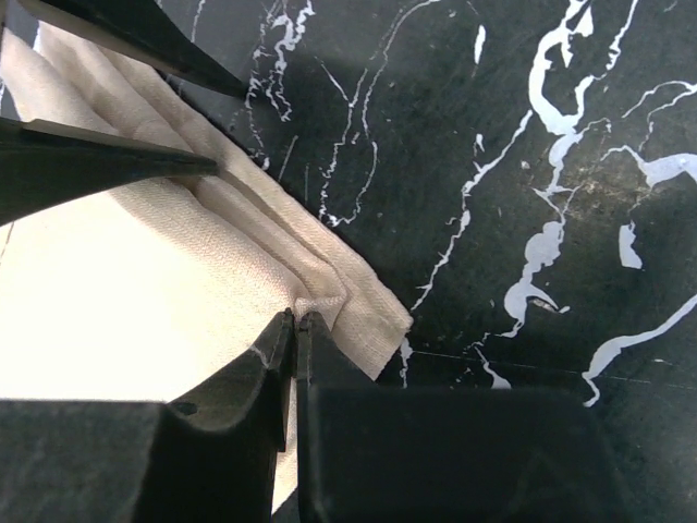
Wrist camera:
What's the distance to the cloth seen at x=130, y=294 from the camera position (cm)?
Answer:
22.3 cm.
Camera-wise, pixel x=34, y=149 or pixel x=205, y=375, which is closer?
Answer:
Pixel x=34, y=149.
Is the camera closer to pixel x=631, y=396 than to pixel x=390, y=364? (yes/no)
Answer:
Yes.
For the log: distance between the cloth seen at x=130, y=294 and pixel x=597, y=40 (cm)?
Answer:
20.9 cm.
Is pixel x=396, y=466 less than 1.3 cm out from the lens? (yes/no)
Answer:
No.
